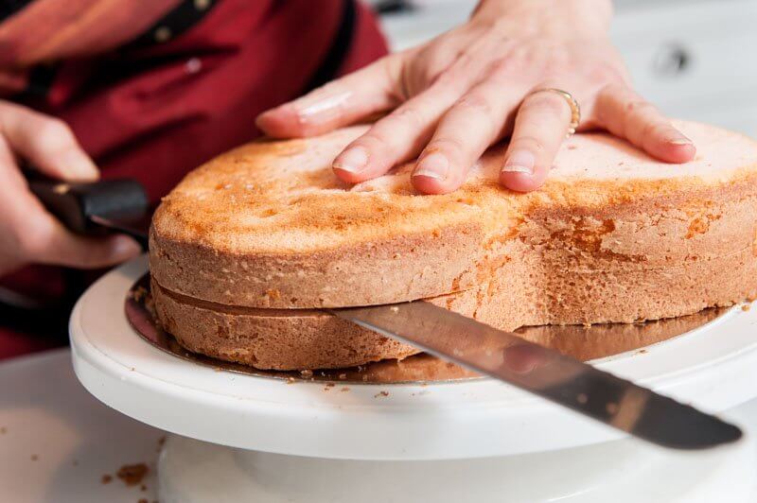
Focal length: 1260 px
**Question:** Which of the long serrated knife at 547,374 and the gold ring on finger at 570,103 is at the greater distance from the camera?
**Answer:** gold ring on finger

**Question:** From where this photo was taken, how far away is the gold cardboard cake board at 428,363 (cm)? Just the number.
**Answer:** 52.8

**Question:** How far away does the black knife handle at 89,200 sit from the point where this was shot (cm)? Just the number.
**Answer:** 63.5

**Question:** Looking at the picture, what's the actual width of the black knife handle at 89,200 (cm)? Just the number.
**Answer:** 2.7

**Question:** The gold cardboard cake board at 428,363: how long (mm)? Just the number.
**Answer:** 249

